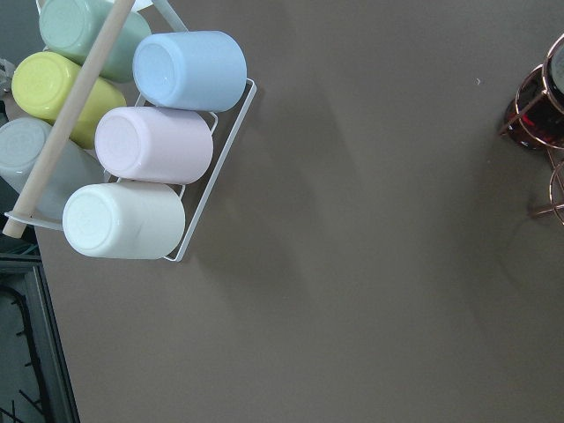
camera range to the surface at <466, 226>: 421mm
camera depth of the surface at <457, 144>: 436mm
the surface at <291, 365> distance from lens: 432mm
